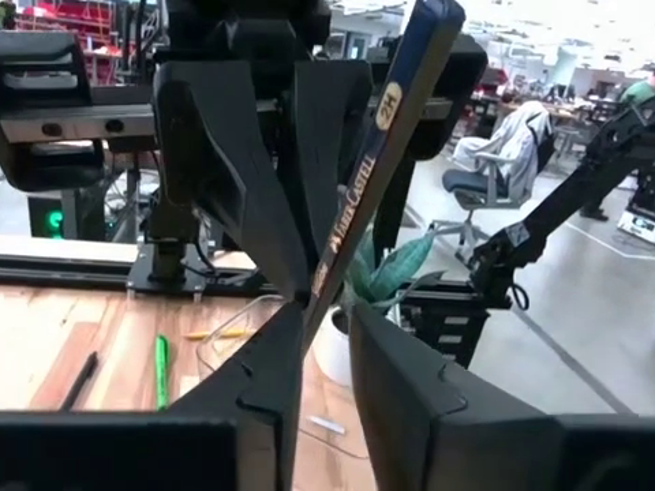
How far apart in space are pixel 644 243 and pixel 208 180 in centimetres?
541.0

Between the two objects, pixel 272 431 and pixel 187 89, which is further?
pixel 187 89

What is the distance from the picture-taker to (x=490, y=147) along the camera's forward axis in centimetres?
344.9

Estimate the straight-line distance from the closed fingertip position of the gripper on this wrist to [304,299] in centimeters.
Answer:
1.4

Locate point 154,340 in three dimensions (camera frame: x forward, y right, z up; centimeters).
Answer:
(61.6, -24.9, -13.7)

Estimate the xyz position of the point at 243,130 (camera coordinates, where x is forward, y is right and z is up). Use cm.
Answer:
(13.5, -2.6, 3.5)

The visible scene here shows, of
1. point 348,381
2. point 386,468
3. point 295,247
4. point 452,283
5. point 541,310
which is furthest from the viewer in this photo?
point 541,310

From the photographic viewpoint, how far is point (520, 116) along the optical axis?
3.297 metres

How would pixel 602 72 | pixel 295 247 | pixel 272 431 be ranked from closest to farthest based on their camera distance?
pixel 272 431
pixel 295 247
pixel 602 72

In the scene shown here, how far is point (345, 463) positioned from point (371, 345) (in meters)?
0.457

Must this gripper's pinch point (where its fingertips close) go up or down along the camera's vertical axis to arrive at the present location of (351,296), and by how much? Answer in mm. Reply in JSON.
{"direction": "down", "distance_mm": 42}

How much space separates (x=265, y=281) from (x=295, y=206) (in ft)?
2.114

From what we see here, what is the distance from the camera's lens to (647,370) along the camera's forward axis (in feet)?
7.909

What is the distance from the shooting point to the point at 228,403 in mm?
60

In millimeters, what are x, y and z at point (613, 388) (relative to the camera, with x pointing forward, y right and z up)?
(2212, 1366, -686)

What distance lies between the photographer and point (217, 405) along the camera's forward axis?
59 mm

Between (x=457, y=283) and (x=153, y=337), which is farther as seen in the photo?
(x=457, y=283)

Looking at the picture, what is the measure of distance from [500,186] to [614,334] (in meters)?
1.186

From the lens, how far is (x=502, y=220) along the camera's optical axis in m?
3.929

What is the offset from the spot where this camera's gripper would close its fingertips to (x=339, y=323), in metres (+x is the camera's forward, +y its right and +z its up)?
(0.496, 0.013, -0.087)

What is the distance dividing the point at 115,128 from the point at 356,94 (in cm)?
8.5

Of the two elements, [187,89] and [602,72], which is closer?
[187,89]

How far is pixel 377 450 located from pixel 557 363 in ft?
8.504

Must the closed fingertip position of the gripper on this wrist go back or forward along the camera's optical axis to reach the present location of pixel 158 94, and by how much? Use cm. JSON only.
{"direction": "forward", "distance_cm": 2.0}

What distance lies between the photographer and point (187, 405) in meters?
0.059

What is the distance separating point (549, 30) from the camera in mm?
4773

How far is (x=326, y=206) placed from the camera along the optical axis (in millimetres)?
132
